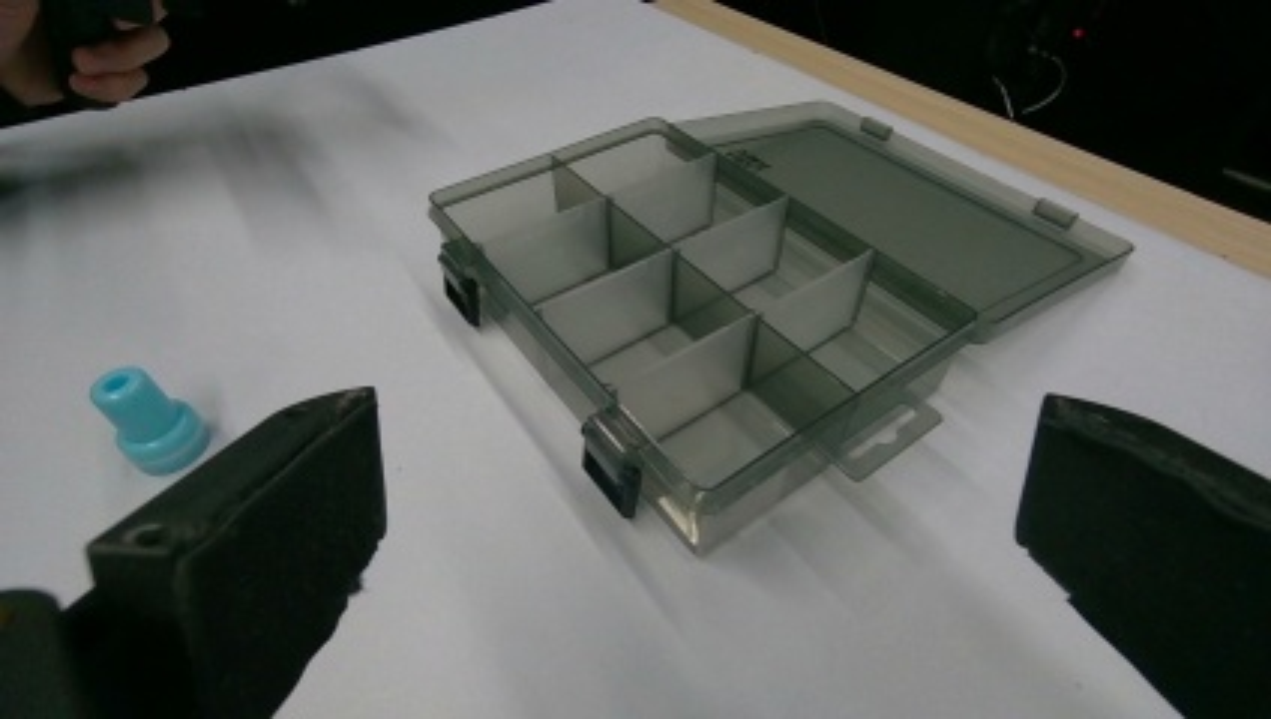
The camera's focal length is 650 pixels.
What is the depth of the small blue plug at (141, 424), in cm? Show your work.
Actual span ≈ 2.3 cm
Edges: (121, 446), (167, 399)
Span in the image = √((167 − 121)² + (446 − 399)²) = 66 px
Depth = focal length × actual span ÷ span in the image = 650 × 2.3 ÷ 66 = 22.7 cm
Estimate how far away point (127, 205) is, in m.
0.373
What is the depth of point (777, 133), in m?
0.391
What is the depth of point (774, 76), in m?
0.475
